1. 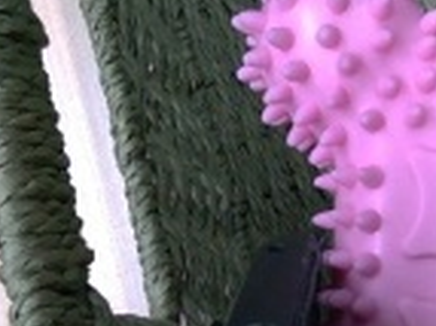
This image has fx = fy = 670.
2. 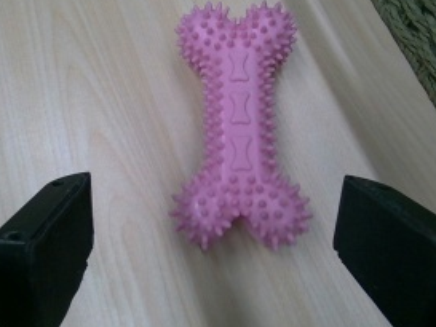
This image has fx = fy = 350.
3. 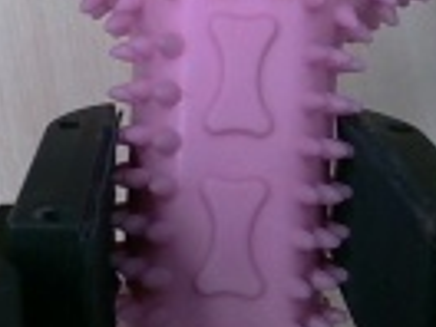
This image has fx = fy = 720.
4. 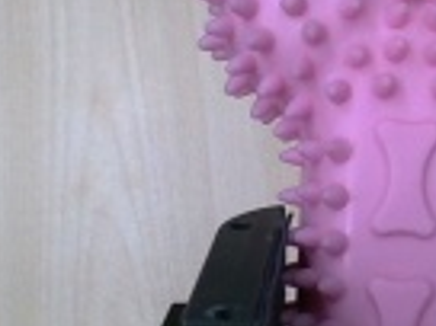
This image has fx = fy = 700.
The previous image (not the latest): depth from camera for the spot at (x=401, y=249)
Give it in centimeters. approximately 7.8 cm
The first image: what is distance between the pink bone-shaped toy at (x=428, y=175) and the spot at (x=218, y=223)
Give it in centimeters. approximately 12.1 cm
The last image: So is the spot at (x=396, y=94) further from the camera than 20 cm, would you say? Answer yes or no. no
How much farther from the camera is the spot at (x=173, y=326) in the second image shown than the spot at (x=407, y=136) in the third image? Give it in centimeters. 6.5 cm
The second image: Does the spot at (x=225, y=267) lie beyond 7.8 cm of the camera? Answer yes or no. yes
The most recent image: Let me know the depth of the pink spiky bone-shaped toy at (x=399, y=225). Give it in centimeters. approximately 8.0 cm
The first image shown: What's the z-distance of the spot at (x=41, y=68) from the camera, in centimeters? approximately 12.7 cm
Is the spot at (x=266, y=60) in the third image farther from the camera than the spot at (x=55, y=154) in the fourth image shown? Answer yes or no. no
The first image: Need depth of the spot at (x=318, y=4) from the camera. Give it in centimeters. approximately 8.5 cm
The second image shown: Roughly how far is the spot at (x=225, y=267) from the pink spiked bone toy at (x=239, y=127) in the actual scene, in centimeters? approximately 6.5 cm
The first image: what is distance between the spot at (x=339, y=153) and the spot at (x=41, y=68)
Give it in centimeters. approximately 6.4 cm
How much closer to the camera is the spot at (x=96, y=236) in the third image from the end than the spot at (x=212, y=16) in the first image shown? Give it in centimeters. 7.2 cm
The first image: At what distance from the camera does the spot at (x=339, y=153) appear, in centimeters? approximately 8.4 cm
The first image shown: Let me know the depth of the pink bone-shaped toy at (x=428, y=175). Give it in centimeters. approximately 7.9 cm
